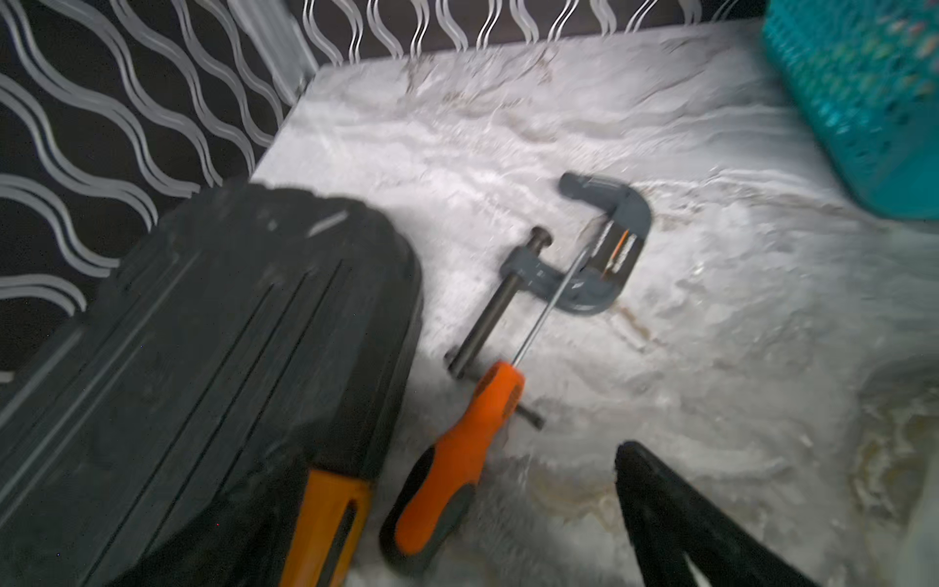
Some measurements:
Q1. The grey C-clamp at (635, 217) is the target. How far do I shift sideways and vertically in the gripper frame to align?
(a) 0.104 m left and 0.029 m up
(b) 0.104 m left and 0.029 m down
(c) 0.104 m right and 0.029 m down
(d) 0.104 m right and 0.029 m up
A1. d

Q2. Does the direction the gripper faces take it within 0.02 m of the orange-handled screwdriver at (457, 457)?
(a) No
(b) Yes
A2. a

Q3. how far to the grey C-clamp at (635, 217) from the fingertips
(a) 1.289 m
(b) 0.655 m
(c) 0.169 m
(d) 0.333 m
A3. c

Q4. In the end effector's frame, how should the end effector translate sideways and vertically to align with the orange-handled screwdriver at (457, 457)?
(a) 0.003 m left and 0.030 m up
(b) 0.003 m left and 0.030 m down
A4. b

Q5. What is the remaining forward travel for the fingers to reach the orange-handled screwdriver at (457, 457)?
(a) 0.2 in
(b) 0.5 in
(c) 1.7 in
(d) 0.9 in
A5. d

